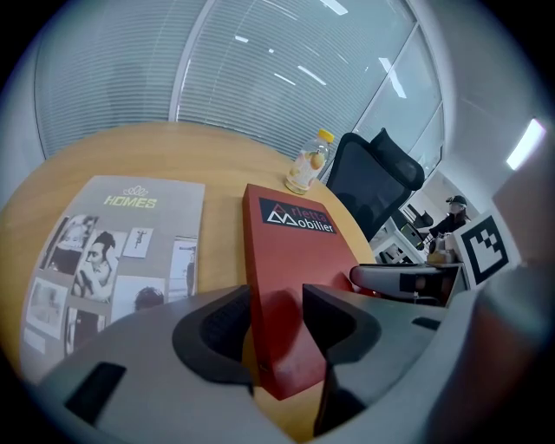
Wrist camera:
How far off is the spot at pixel (358, 198) from whoever took this picture? A rough figure will do. Say it as you would aloud.
Answer: sixty centimetres
How far off is the spot at pixel (332, 302) from whoever took this picture? A rough figure will do. Say it as you would aloud.
Answer: six centimetres
How far off is the spot at pixel (278, 154) from whoever took this picture? A rough figure will do. Say it as you would aloud.
Answer: fifty-six centimetres
How far off is the spot at pixel (290, 338) from whoever took this picture? A rough figure will do. Say it as you would aloud.
Answer: nine centimetres
How far off is the spot at pixel (190, 277) from whoever took this picture? A rough figure will do. Say it as you would aloud.
Answer: eight centimetres
How far off is the spot at pixel (267, 116) from whoever took this picture? A rough figure will do. Say it as you would aloud.
Answer: fifty-nine centimetres
